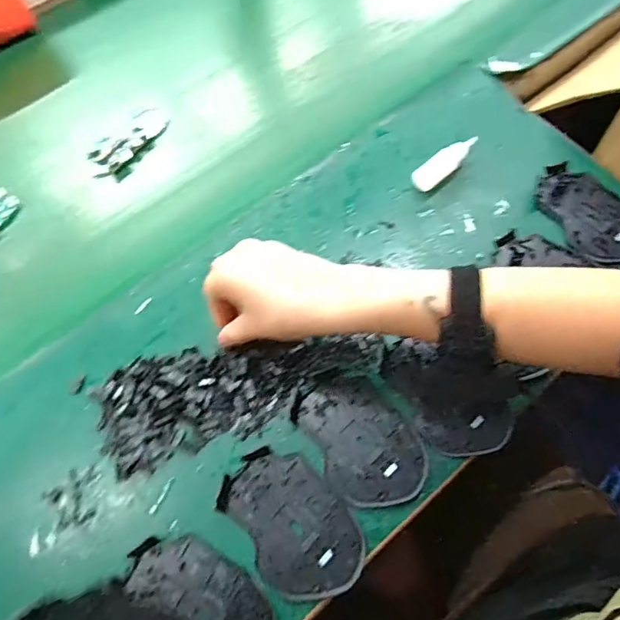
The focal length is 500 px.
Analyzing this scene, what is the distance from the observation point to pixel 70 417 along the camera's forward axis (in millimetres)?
420

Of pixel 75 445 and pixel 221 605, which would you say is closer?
pixel 221 605

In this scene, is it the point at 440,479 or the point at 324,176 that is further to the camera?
the point at 324,176

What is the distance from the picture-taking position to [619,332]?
27.9 centimetres

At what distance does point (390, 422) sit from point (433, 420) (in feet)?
0.113

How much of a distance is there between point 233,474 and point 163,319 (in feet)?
0.498

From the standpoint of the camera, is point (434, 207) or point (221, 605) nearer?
point (221, 605)

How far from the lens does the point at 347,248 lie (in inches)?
17.96

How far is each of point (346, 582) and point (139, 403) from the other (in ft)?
0.684

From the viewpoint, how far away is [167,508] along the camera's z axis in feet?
1.266

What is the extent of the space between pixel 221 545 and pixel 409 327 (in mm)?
212

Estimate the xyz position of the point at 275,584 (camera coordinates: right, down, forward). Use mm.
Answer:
(-22, 195, 352)

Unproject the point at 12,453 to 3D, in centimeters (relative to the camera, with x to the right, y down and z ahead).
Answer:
(-22.7, 11.2, 41.3)

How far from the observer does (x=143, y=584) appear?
1.167ft

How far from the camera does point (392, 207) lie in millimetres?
475

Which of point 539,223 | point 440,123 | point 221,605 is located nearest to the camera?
point 221,605

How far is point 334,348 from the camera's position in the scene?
1.358 feet

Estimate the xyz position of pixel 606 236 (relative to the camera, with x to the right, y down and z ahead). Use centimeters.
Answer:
(27.9, -6.8, 43.6)

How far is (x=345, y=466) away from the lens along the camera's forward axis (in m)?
0.380

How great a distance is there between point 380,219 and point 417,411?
0.614 feet

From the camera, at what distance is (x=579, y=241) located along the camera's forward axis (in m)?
0.434

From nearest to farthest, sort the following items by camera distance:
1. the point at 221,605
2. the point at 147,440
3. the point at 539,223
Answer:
the point at 221,605
the point at 147,440
the point at 539,223

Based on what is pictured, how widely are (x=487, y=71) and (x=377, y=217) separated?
0.225m
